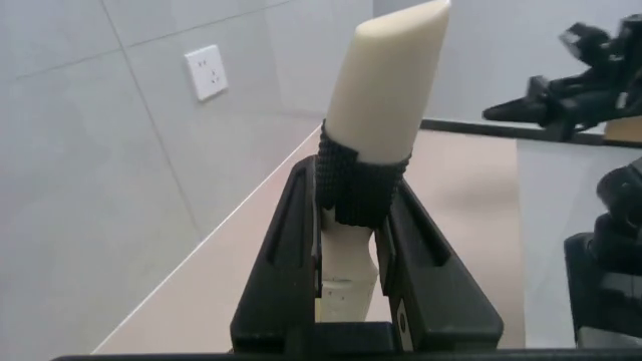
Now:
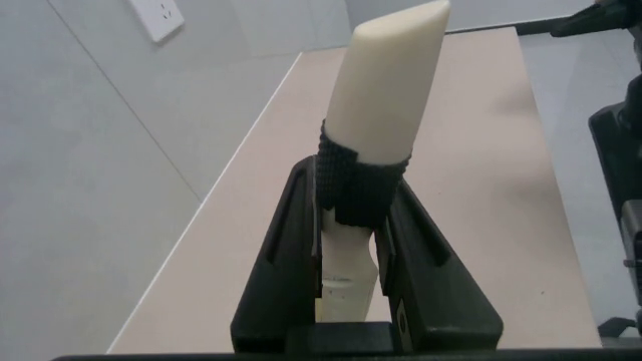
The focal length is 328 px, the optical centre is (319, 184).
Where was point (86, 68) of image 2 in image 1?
[136, 113]
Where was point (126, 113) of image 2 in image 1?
[157, 153]
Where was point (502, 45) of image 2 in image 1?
[496, 156]
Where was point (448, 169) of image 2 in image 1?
hidden
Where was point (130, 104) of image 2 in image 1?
[162, 146]
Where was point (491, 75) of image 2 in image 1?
[481, 181]
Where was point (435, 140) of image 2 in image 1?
hidden
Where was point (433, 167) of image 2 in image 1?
hidden
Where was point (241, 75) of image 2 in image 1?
[262, 135]
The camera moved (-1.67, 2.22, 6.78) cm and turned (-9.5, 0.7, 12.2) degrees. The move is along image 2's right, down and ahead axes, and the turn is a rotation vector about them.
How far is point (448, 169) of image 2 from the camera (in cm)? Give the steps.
Match in image 1: hidden, so can't triangulate
Estimated depth ≈ 56.3 cm
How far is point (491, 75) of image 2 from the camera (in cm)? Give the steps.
Match in image 1: (481, 181)
Lens distortion: small
Corrected for the turn = (481, 181) rotated by (9.5, -0.7, -12.2) degrees = (470, 92)
Parallax in x = 470 − 491 = -21 px
Pixels from centre = 470 − 319 = 151 px
Depth = (focal length × move right − pixels from centre × move ahead) ÷ parallax = (328 × (-1.67) − 151 × 6.78) ÷ (-21) = (-547.76 − 1023.78) ÷ (-21) = -1571.54 ÷ (-21) = 74.8 cm
